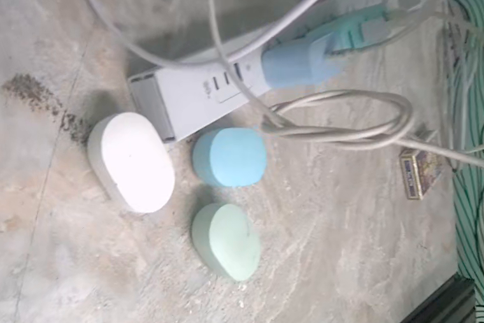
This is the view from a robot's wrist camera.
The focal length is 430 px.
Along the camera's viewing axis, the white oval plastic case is 251 millimetres out.
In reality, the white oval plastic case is 44 millimetres wide.
